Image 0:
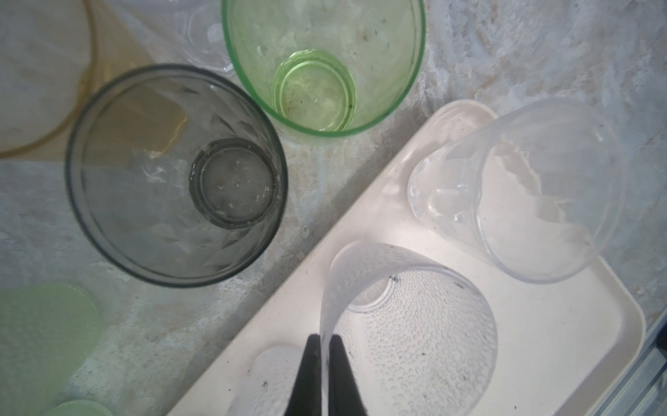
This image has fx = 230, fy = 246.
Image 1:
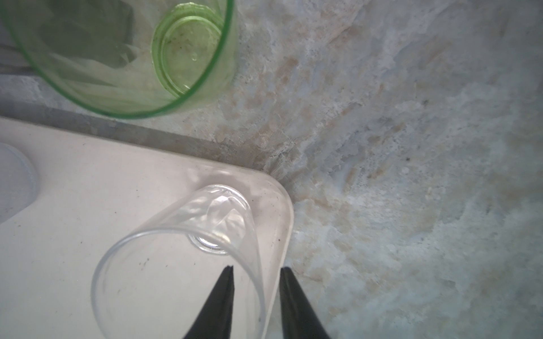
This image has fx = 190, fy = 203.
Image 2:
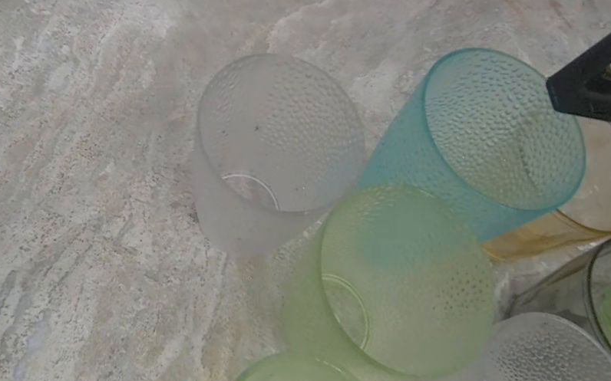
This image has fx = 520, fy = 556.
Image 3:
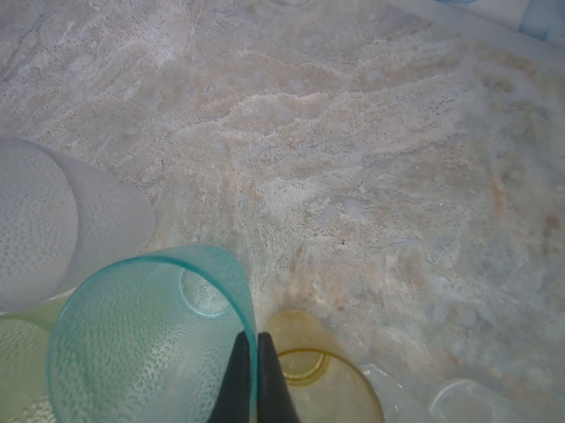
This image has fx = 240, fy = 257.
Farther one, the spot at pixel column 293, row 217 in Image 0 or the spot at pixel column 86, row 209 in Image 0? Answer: The farther one is the spot at pixel column 293, row 217 in Image 0.
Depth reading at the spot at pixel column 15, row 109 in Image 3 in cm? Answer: The depth is 19.4 centimetres.
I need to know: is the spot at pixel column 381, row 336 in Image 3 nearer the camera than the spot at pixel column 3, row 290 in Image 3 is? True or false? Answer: false
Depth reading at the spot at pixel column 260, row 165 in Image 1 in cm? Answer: I'd say 14.8 centimetres.
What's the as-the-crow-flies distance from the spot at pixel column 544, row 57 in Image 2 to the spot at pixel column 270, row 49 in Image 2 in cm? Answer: I'd say 23.0 centimetres.
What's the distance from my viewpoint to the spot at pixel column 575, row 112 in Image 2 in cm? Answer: It's about 25.5 centimetres away.
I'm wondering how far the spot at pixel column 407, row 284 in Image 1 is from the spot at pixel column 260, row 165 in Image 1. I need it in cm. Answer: My estimate is 16.6 centimetres.
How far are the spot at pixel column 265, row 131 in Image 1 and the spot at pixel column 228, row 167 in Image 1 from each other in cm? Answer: ~3.7 centimetres
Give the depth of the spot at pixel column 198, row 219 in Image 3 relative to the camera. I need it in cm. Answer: Depth: 19.9 centimetres.
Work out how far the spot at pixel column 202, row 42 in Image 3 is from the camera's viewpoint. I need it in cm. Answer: 20.3 centimetres or so.
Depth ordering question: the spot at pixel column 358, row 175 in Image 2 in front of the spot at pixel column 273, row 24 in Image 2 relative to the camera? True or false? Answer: true
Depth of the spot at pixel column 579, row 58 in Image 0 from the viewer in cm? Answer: 18.4 centimetres, roughly.
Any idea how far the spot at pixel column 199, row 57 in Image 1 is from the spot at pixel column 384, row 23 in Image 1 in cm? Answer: roughly 12.4 centimetres
